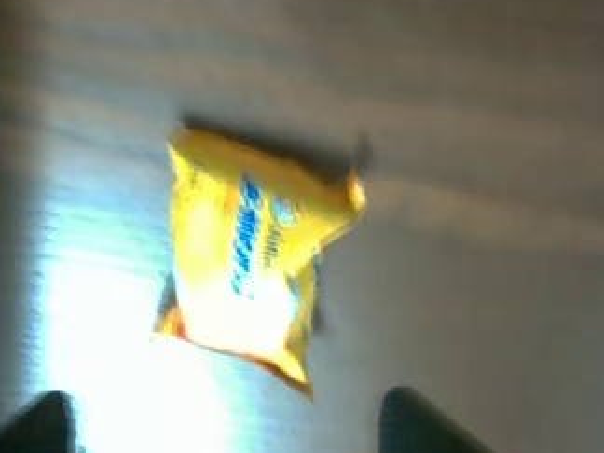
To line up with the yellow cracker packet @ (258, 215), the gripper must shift right.
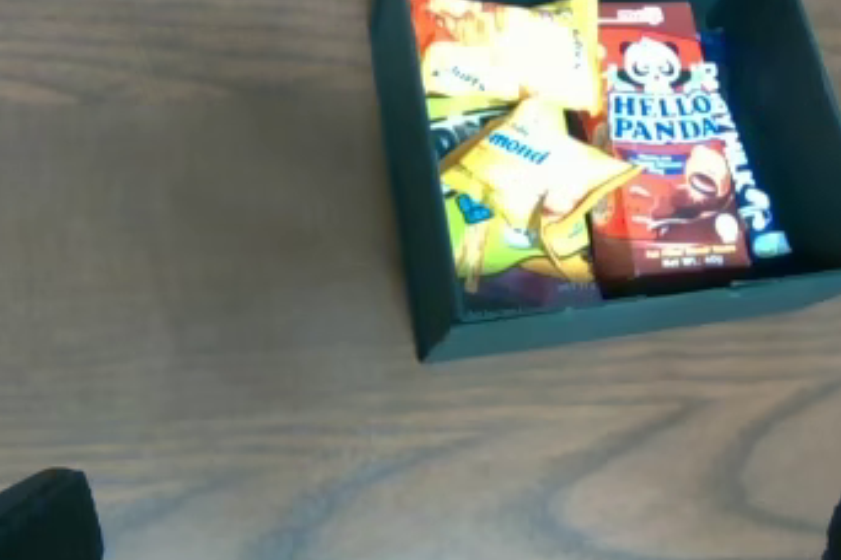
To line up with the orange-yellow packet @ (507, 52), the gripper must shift right.
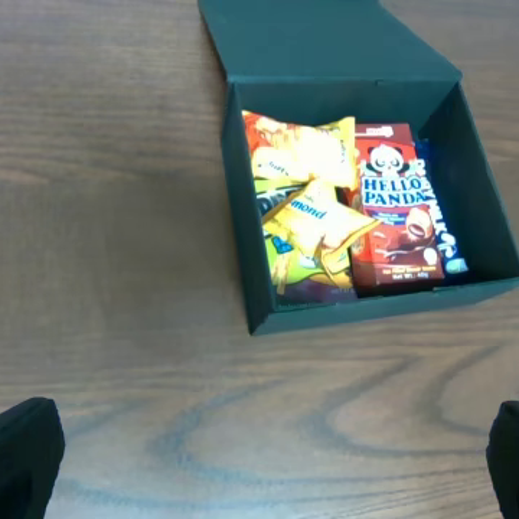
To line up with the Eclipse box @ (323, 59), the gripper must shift right.
